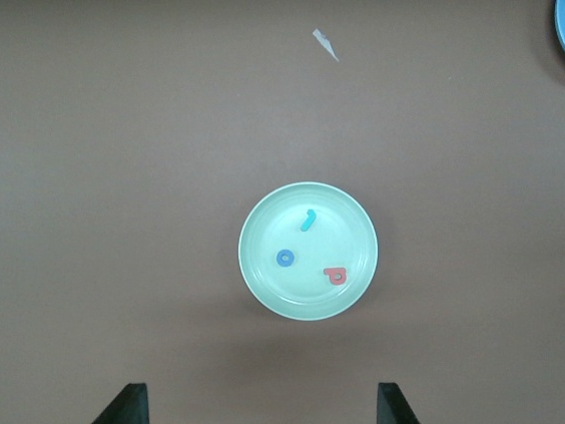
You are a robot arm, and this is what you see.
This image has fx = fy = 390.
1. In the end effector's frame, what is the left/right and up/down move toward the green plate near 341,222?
right by 3.4 inches and up by 2.4 inches
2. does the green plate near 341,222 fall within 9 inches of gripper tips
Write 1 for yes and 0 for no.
0
